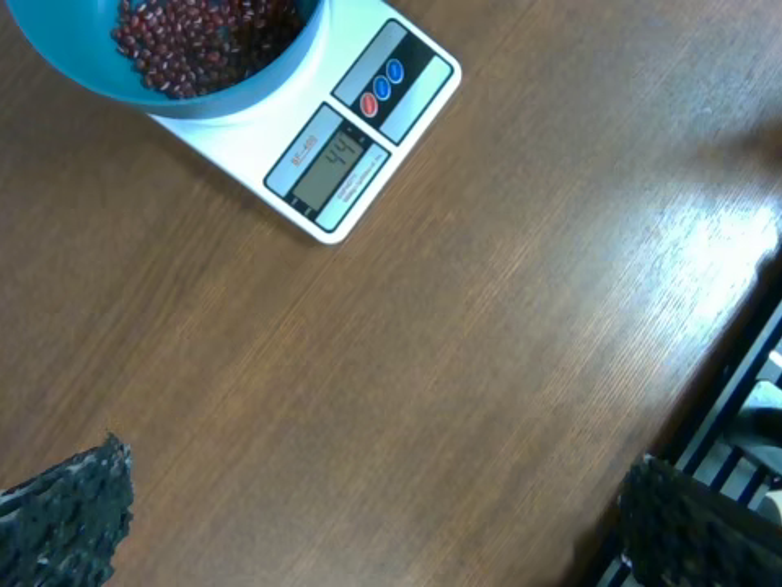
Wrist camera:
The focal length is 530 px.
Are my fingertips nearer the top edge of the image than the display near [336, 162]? No.
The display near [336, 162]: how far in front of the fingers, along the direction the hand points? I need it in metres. 0.28 m.
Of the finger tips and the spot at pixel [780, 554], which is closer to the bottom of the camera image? The spot at pixel [780, 554].
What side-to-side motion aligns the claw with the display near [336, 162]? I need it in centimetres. Left by 3 cm.
